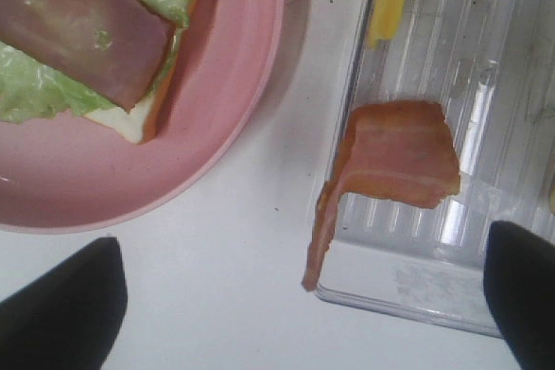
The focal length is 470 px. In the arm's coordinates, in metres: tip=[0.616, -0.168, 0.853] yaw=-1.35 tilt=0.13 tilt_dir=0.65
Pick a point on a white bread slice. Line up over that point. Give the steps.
White bread slice: pixel (136, 124)
Where the gripper would land: (304, 147)
Offset right in the image ≈ -0.072 m
Offset up in the image ≈ 0.015 m
Image right, in the arm's axes = (cos(yaw), sin(yaw)) = (cos(-1.35), sin(-1.35)) = (0.219, -0.976)
Image up, in the arm's axes = (-sin(yaw), cos(yaw)) = (0.976, 0.219)
Move = offset right · image right + offset up · image up = -0.072 · (0.219, -0.976) + 0.015 · (0.976, 0.219) = (-0.001, 0.074) m
New position = tip + move = (0.616, -0.168) + (-0.001, 0.074) = (0.615, -0.094) m
Distance to move = √((-0.001)² + 0.074²) = 0.074 m
Lined up before moving (within 0.02 m)? 0.074 ≥ 0.02, so no
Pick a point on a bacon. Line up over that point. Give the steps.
Bacon: pixel (60, 14)
Where the gripper would land: (304, 147)
Offset right in the image ≈ -0.099 m
Offset up in the image ≈ 0.060 m
Image right, in the arm's axes = (cos(yaw), sin(yaw)) = (cos(-1.35), sin(-1.35)) = (0.219, -0.976)
Image up, in the arm's axes = (-sin(yaw), cos(yaw)) = (0.976, 0.219)
Move = offset right · image right + offset up · image up = -0.099 · (0.219, -0.976) + 0.060 · (0.976, 0.219) = (0.037, 0.110) m
New position = tip + move = (0.616, -0.168) + (0.037, 0.110) = (0.653, -0.058) m
Distance to move = √(0.037² + 0.110²) = 0.116 m
Lined up before moving (within 0.02 m)? 0.116 ≥ 0.02, so no
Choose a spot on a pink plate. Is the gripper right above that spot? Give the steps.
Pink plate: pixel (68, 176)
Where the gripper would land: (304, 147)
Offset right in the image ≈ -0.111 m
Offset up in the image ≈ -0.013 m
Image right, in the arm's axes = (cos(yaw), sin(yaw)) = (cos(-1.35), sin(-1.35)) = (0.219, -0.976)
Image up, in the arm's axes = (-sin(yaw), cos(yaw)) = (0.976, 0.219)
Move = offset right · image right + offset up · image up = -0.111 · (0.219, -0.976) + (-0.013) · (0.976, 0.219) = (-0.037, 0.105) m
New position = tip + move = (0.616, -0.168) + (-0.037, 0.105) = (0.579, -0.063) m
Distance to move = √((-0.037)² + 0.105²) = 0.111 m
Lined up (within 0.02 m)? 0.111 ≥ 0.02, so no
